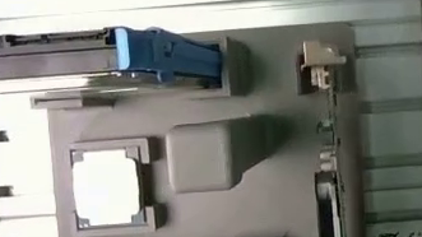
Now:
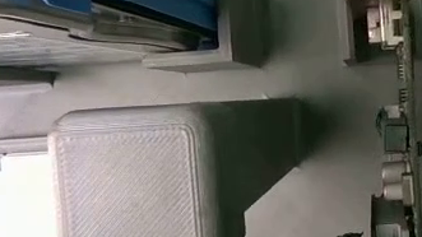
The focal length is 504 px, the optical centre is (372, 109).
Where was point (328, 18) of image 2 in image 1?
[287, 65]
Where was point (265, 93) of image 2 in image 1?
[249, 112]
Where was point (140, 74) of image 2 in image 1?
[171, 101]
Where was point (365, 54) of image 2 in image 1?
[309, 89]
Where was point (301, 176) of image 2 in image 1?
[271, 162]
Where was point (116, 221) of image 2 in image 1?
[195, 168]
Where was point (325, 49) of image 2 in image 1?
[286, 84]
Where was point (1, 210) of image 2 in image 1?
[84, 186]
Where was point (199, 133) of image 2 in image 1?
[226, 134]
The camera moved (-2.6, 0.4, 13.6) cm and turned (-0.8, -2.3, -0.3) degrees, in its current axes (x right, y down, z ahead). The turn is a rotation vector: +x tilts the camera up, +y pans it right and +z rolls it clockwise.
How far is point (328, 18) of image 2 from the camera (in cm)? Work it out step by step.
Same point in image 1: (287, 65)
Lens distortion: small
With the camera's turn undone = (287, 65) rotated by (0.8, 2.3, 0.3) degrees = (308, 58)
Shift in y = 58 - 18 = 40 px
Pixels from centre = 58 - 109 = -51 px
Depth = (focal length · move down - pixels from centre · move ahead) / shift = (504 · 0.4 - (-51) · 13.6) / 40 = (201.6 - (-693.6)) / 40 = 895.2 / 40 = 22.4 cm
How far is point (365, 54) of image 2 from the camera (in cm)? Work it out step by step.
Same point in image 1: (309, 89)
Lens distortion: small
With the camera's turn undone = (309, 89) rotated by (0.8, 2.3, 0.3) degrees = (330, 82)
Shift in x = 330 - 365 = -35 px
Pixels from centre = 330 - 372 = -42 px
Depth = (focal length · move right - pixels from centre · move ahead) / shift = (504 · (-2.6) - (-42) · 13.6) / (-35) = (-1310.4 - (-571.2)) / (-35) = -739.2 / (-35) = 21.1 cm
